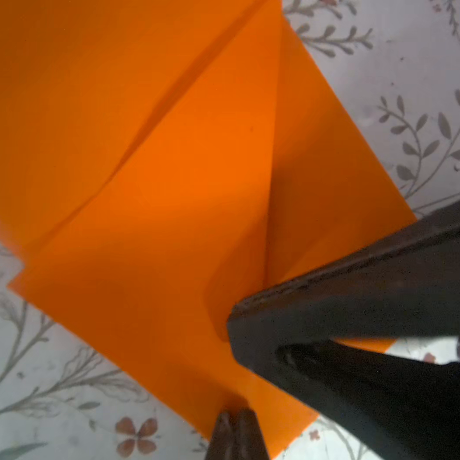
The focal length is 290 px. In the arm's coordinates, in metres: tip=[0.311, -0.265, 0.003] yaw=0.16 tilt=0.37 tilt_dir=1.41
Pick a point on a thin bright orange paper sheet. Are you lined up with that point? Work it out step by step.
Thin bright orange paper sheet: at (145, 139)
Where the gripper would land: (235, 425)
Error right in the image ≈ -0.024 m
Error up in the image ≈ 0.083 m
Image right, in the arm's axes = (cos(yaw), sin(yaw)) = (cos(0.16), sin(0.16)) = (0.987, 0.159)
Image up, in the arm's axes = (-sin(yaw), cos(yaw)) = (-0.159, 0.987)
Move = error right * image right + error up * image up = -0.024 * (0.987, 0.159) + 0.083 * (-0.159, 0.987) = (-0.037, 0.078) m
Goal = tip + move = (0.311, -0.265) + (-0.037, 0.078) = (0.274, -0.187) m
Length of the move = sqrt((-0.037)^2 + 0.078^2) = 0.086 m
Lined up (within 0.02 m)? 0.086 >= 0.02, so no
